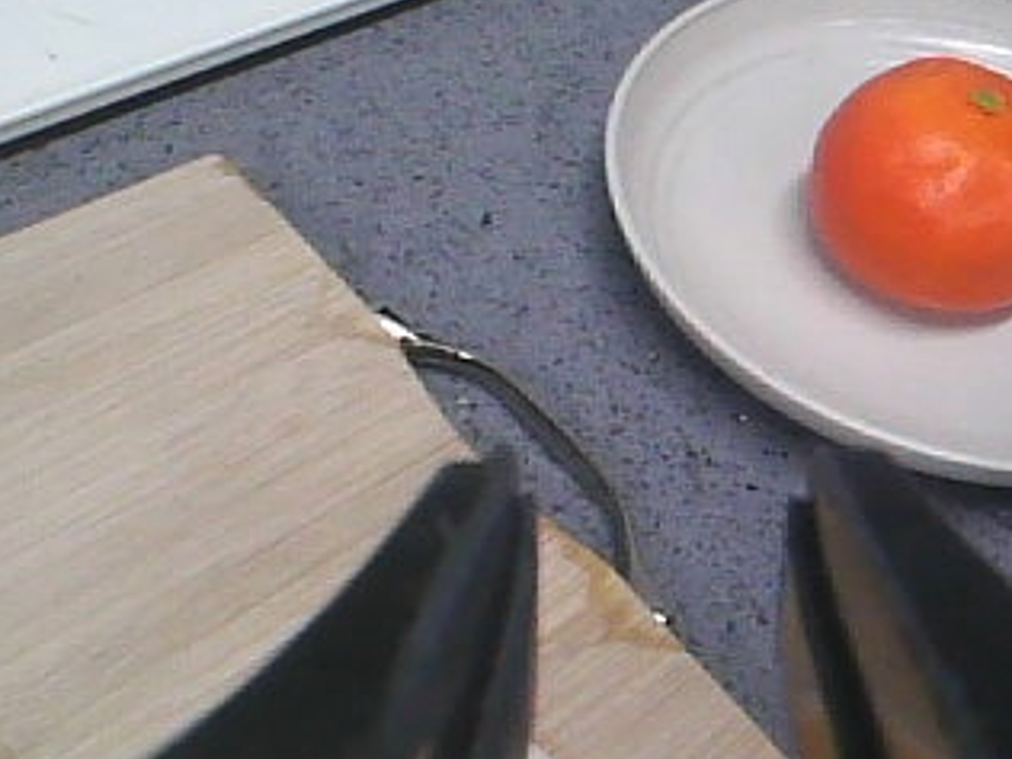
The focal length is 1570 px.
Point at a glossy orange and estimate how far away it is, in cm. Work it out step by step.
Position in the image: (949, 193)
Edges: (944, 59), (944, 312)
Span in pixels = 312 - 59 = 253 px
Actual span ≈ 6.8 cm
Depth = focal length · actual span / span in pixels = 1570 · 6.8 / 253 = 42.2 cm
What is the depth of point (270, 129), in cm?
45.1
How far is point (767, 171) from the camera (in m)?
0.466
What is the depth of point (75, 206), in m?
0.418
